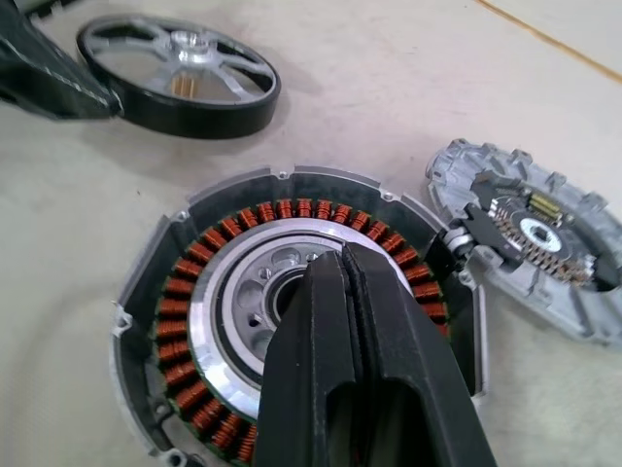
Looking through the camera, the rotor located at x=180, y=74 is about 6.3 inches away.
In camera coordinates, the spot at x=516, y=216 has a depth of 5.9 inches.
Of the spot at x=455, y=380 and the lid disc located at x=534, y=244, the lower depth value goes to the spot at x=455, y=380.
